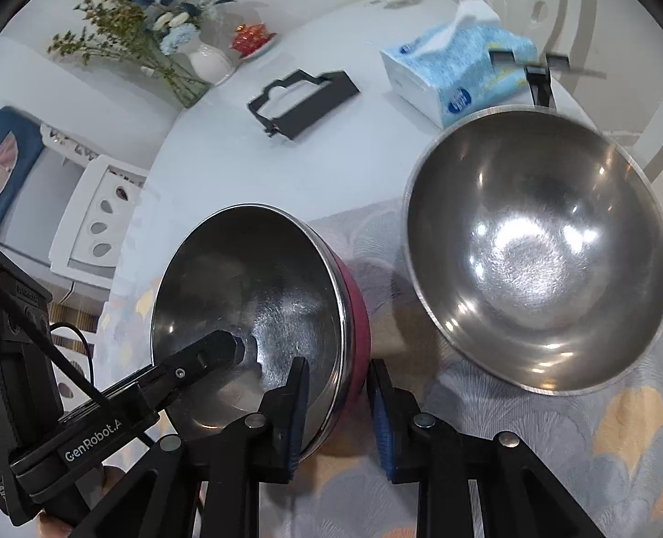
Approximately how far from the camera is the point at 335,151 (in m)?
0.246

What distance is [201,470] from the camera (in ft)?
0.187

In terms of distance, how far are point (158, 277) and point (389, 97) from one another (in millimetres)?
351

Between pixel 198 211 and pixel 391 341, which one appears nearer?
pixel 391 341

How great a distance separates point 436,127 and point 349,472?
0.261 m

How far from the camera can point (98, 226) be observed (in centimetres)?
53.4

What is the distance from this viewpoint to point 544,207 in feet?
0.318

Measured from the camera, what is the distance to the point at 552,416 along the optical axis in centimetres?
9.2

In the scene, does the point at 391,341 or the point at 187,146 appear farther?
the point at 187,146

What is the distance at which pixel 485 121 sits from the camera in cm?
9.5

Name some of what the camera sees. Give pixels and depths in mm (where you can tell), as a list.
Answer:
- blue tissue pack [458, 74]: 157 mm
- red dish [252, 37]

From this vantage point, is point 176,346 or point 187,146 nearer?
point 176,346

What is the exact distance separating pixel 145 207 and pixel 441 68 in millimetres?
569

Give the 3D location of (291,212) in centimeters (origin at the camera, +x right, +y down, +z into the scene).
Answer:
(-3.4, -4.9, 24.0)

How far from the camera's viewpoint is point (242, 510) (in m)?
0.040

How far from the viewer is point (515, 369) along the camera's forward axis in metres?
0.075

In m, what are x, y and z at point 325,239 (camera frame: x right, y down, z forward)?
(-0.004, -0.020, 0.196)

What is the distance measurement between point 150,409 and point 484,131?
0.617 ft
